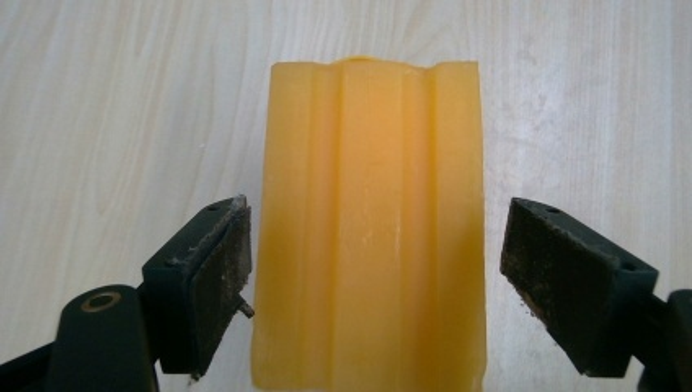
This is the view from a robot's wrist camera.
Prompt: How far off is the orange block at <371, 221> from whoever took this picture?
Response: 4.3 inches

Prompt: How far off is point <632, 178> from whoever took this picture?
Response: 7.5 inches

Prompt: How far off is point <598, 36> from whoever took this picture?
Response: 8.1 inches

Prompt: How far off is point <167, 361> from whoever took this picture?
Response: 2.7 inches

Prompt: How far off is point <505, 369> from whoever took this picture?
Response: 7.1 inches

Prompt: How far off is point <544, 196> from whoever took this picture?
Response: 7.6 inches

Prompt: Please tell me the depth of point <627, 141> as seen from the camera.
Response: 7.7 inches

